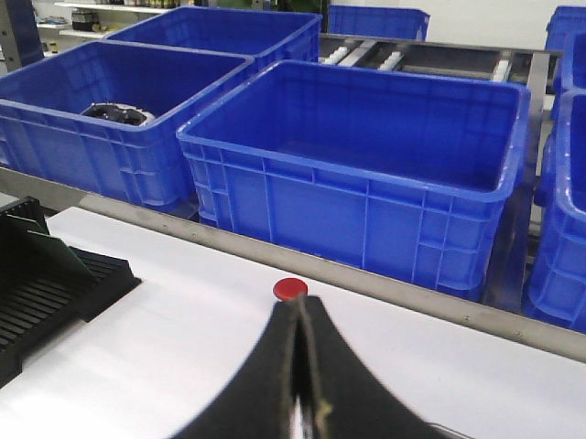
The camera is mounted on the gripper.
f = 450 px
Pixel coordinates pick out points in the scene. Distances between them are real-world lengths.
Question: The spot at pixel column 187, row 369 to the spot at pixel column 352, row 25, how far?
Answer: 186.2 cm

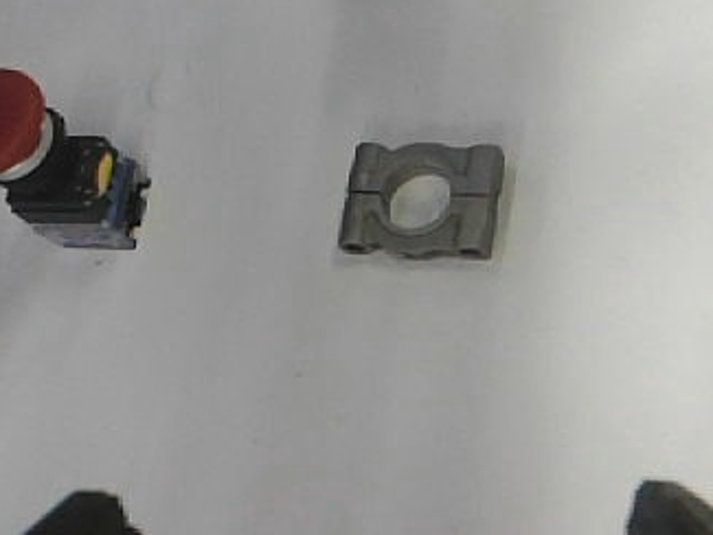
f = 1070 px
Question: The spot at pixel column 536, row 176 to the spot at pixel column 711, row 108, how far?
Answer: 6.0 cm

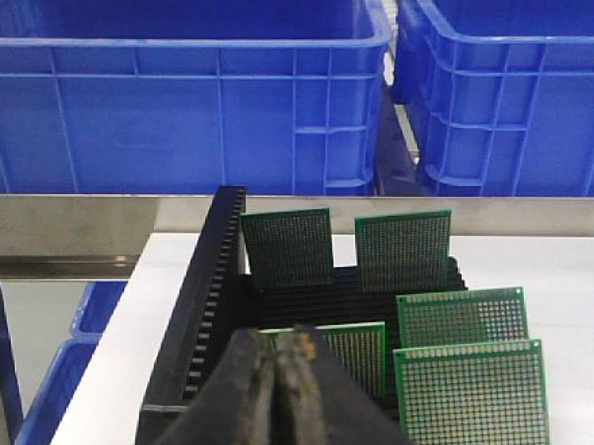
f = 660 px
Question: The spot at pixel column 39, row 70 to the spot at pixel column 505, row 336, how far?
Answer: 42.8 cm

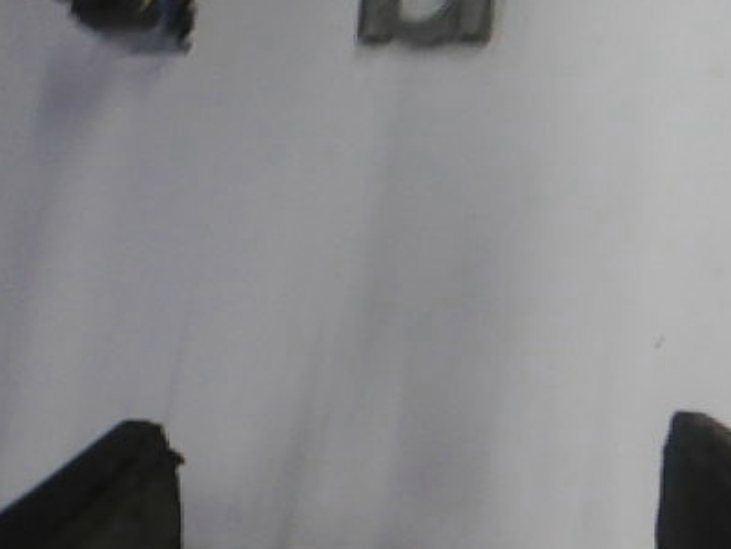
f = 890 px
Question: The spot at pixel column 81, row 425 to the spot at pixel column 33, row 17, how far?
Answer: 19.8 cm

